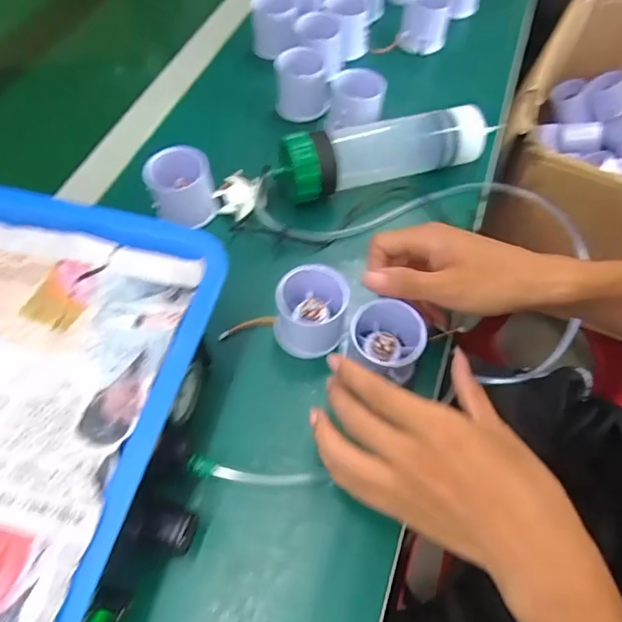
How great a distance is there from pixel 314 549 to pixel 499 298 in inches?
8.06

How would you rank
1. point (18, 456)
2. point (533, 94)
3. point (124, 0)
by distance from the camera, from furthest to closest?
point (124, 0) > point (533, 94) > point (18, 456)

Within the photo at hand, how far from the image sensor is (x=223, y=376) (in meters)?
0.374

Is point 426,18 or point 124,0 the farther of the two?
point 124,0

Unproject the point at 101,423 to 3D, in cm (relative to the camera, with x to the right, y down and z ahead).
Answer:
(-11.6, 6.2, 26.6)

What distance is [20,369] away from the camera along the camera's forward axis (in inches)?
11.02

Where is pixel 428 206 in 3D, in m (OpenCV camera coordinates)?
(0.113, -0.101, 0.464)

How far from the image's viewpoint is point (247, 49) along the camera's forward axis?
1.895 feet

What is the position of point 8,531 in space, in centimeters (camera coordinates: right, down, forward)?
(-14.9, 10.9, 23.8)

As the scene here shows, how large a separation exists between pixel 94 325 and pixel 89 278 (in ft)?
0.118

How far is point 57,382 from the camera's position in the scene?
27.7 centimetres

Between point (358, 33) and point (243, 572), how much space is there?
56.2 centimetres

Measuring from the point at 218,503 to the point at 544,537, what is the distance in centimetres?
20.0

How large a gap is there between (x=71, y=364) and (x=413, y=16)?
1.749 ft

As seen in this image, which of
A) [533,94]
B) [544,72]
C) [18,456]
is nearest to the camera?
[18,456]

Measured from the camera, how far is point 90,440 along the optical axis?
26.0 centimetres

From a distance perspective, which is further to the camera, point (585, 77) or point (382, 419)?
point (585, 77)

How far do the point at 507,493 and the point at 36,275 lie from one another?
0.315 metres

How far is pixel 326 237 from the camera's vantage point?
0.438 meters

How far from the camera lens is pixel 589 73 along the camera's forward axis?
764 mm

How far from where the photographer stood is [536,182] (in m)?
0.551

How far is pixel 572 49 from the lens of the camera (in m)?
0.730
